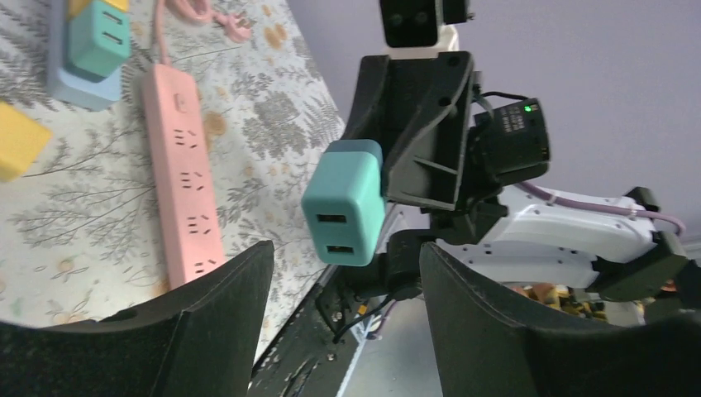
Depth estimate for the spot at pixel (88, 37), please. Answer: Roughly 24.7 centimetres.
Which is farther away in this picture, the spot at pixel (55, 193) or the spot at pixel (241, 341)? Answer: The spot at pixel (55, 193).
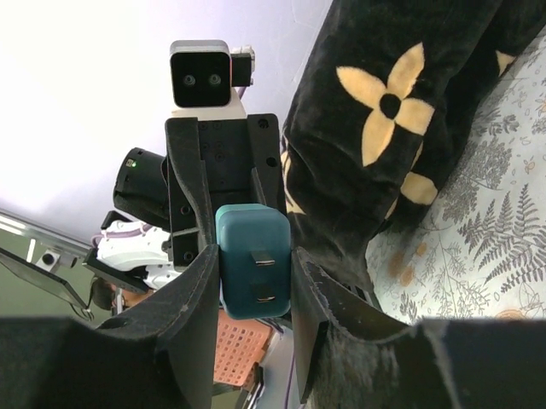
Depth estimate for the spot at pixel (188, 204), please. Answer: Roughly 23.7 centimetres.
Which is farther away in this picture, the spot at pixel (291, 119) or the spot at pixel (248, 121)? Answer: The spot at pixel (291, 119).
